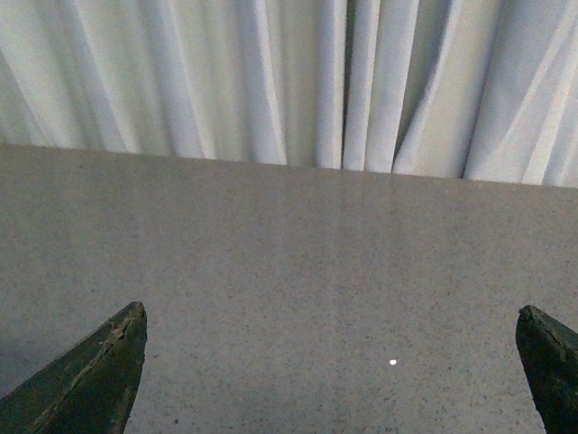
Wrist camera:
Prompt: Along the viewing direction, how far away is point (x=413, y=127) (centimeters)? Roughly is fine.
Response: About 60 cm.

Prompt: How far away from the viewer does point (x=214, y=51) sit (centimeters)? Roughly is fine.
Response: About 65 cm.

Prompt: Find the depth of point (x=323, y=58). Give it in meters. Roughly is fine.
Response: About 0.59 m.

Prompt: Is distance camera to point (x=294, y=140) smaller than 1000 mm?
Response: Yep.

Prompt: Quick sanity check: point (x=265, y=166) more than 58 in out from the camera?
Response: Nope.

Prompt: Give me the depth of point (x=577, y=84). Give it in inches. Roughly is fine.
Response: About 21 in.

